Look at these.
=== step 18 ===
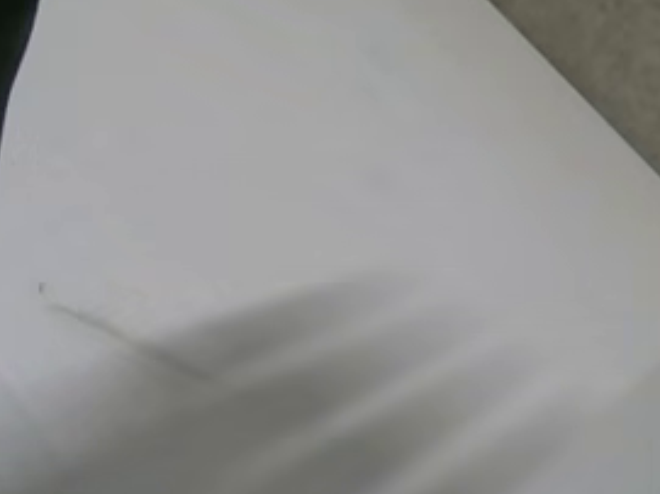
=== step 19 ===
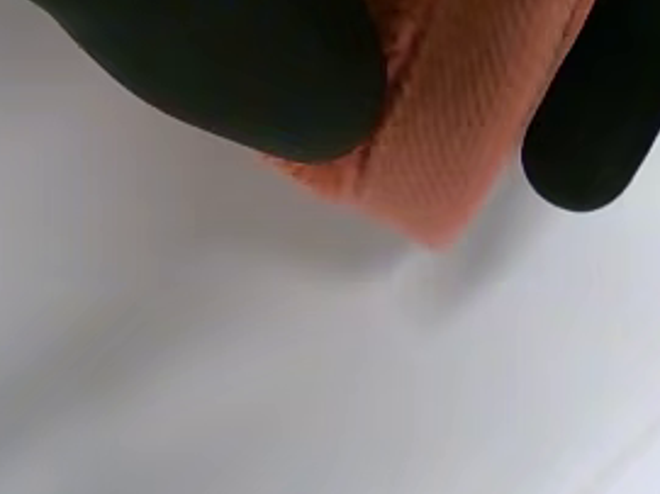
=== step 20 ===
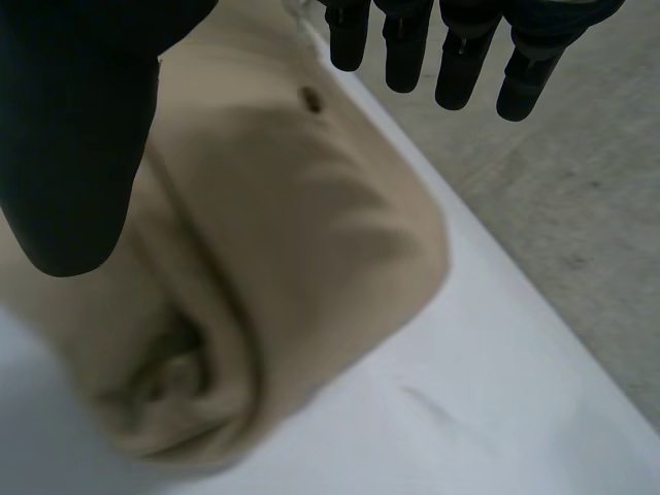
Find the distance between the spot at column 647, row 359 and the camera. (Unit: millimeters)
578 mm
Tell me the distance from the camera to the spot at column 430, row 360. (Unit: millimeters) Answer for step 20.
274 mm
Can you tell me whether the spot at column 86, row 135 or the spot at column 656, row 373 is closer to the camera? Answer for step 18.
the spot at column 86, row 135
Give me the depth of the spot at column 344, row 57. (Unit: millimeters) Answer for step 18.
452 mm
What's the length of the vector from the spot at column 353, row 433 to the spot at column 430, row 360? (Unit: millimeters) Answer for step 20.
105 mm
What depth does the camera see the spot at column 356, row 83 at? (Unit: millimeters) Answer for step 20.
807 mm
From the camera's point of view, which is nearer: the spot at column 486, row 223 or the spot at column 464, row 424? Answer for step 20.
the spot at column 464, row 424
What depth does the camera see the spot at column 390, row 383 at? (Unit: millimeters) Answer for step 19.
195 mm
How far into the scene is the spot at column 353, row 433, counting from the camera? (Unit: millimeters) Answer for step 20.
186 mm
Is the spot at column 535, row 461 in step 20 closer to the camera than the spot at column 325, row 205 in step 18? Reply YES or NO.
YES
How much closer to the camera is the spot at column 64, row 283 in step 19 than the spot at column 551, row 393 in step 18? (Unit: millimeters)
176 mm
